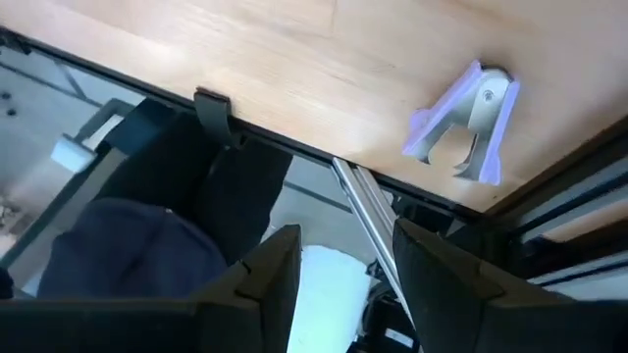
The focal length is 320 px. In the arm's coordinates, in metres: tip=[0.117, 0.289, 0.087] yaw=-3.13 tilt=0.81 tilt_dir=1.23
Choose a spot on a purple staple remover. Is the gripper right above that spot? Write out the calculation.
Purple staple remover: at (474, 106)
Where the gripper would land: (403, 54)
Gap right in the image ≈ 0.039 m
Gap up in the image ≈ -0.011 m
Image right, in the arm's axes = (cos(yaw), sin(yaw)) = (cos(-3.13), sin(-3.13)) = (-1.000, -0.012)
Image up, in the arm's axes = (-sin(yaw), cos(yaw)) = (0.012, -1.000)
Move = gap right × image right + gap up × image up = 0.039 × (-1.000, -0.012) + (-0.011) × (0.012, -1.000) = (-0.039, 0.011) m
Target = tip + move = (0.117, 0.289) + (-0.039, 0.011) = (0.078, 0.300) m
Length of the move = √((-0.039)² + 0.011²) = 0.041 m
Lined up (within 0.02 m)? 0.041 ≥ 0.02, so no
